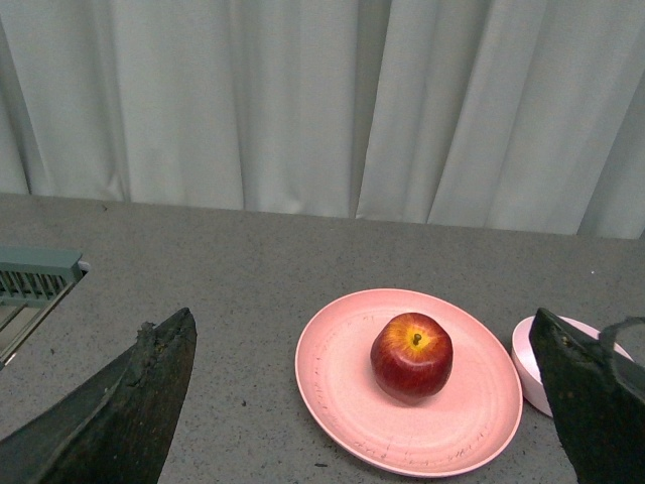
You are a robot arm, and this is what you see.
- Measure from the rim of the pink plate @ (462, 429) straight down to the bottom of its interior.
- approximately 23 mm
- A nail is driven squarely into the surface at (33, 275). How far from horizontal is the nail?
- approximately 3°
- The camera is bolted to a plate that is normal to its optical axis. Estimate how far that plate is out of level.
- approximately 58°
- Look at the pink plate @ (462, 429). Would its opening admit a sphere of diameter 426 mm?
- no
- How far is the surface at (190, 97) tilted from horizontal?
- approximately 86°
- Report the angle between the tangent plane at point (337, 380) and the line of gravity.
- approximately 86°
